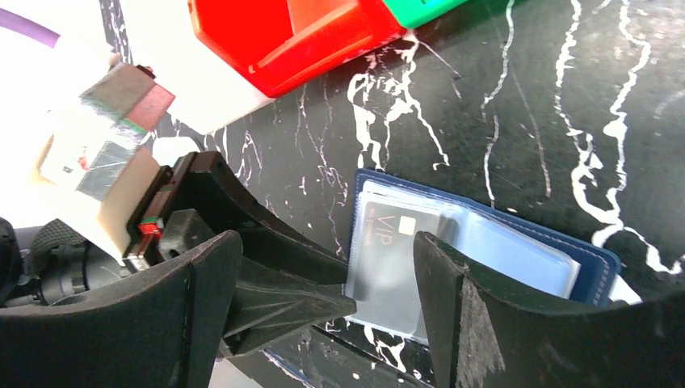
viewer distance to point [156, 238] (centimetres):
15.5
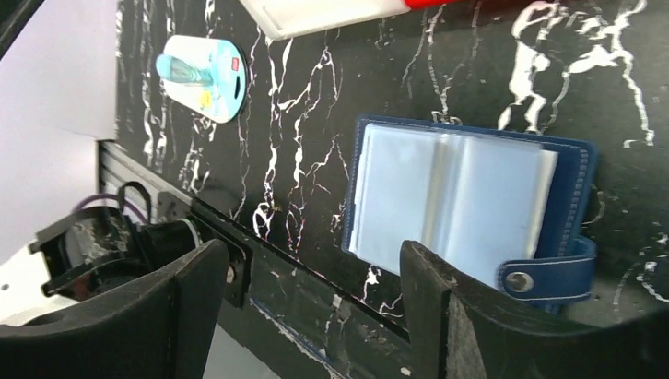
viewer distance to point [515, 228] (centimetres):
19.4
